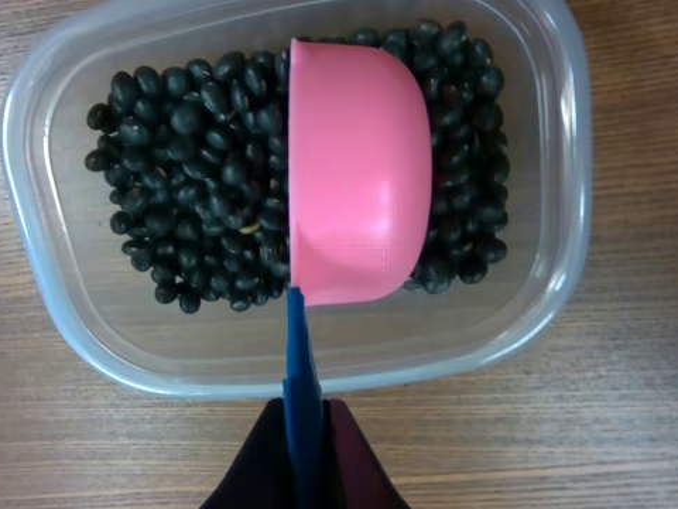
How far apart, point to point, are the surface at [673, 65] and the surface at [509, 262]? Report lengths in centimeters. Digits only.
9.6
I'd like to know which is nearer the camera: the surface at [509, 262] or the surface at [192, 294].
surface at [192, 294]
Guess how far the surface at [673, 65] is from the lens. Report lengths in centimeters. Digits only.
18.3
Give me the range from the camera to the surface at [62, 184]. Report lengths in centimeters. Digits only.
19.9
If you stretched a string from the surface at [62, 184] straight to the surface at [267, 164], how long would it be? Report lengths in centimeters. Digits only.
11.1
